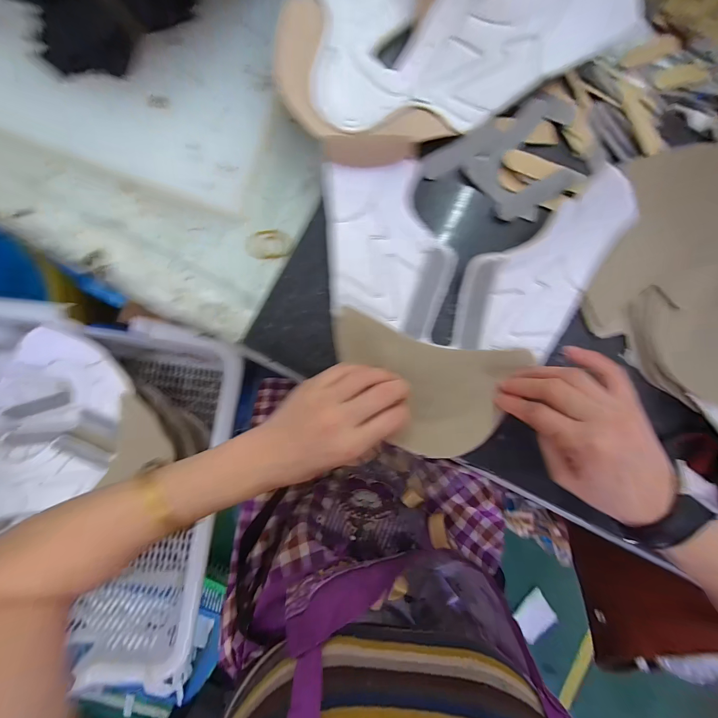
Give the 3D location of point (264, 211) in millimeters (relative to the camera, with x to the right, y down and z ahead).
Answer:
(-87, -135, 281)

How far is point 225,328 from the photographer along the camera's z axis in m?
0.28

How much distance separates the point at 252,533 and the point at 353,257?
1.174ft

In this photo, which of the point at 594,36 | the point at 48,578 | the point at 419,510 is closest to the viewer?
the point at 48,578

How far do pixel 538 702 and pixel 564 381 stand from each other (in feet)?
0.69

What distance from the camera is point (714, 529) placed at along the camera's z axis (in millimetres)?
191

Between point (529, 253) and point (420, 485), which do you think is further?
point (420, 485)

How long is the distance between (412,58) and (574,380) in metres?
0.30

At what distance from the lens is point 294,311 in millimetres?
263

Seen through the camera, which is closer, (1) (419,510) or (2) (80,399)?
(1) (419,510)

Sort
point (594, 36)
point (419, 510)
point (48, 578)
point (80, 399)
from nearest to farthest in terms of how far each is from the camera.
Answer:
point (48, 578) < point (594, 36) < point (419, 510) < point (80, 399)

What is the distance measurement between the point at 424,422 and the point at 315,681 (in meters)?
0.18

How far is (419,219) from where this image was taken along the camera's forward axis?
0.27 meters

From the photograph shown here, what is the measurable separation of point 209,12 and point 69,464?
568 millimetres

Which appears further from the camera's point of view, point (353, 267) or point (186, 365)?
point (186, 365)

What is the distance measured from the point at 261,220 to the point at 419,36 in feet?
0.67

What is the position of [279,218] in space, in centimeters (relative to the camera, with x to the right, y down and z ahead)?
(-7.4, -13.1, 28.5)

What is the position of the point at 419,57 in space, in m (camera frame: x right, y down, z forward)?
(0.053, -0.261, 0.265)

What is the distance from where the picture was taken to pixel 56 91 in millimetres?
234

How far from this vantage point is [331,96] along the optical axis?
26.6 centimetres

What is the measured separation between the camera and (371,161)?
250 mm

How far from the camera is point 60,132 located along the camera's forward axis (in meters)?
0.24

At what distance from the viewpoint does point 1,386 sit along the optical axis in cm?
40.9
